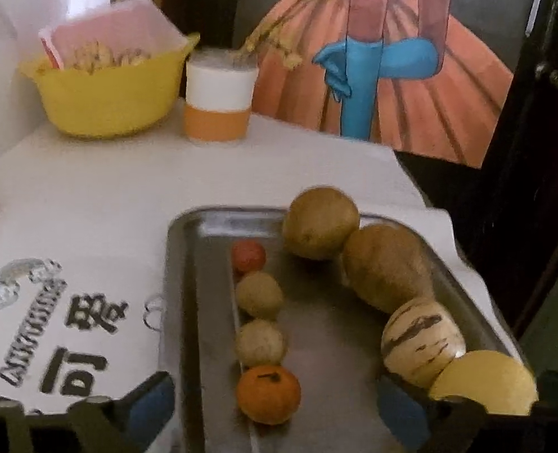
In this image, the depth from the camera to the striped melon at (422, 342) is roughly 19.4 cm.
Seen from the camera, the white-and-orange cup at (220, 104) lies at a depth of 45.4 cm.
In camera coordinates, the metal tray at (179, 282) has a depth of 24.9 cm.
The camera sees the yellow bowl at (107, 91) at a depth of 39.6 cm.
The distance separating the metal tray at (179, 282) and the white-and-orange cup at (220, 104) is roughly 26.8 cm.
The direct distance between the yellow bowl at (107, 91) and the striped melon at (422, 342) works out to 38.0 cm.
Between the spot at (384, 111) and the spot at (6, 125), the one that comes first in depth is the spot at (6, 125).
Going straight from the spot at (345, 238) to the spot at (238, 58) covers 27.2 cm.
